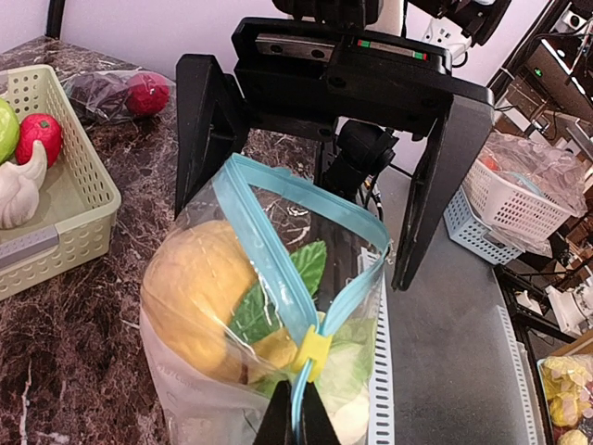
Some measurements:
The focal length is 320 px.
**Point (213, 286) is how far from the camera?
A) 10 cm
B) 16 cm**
A)

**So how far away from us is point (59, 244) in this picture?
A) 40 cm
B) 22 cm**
B)

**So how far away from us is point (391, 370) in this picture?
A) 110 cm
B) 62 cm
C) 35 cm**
C)

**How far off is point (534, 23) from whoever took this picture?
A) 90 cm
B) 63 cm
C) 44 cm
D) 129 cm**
C)

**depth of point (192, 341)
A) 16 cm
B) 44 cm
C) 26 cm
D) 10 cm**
D)

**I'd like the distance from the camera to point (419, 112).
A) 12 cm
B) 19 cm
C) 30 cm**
A)

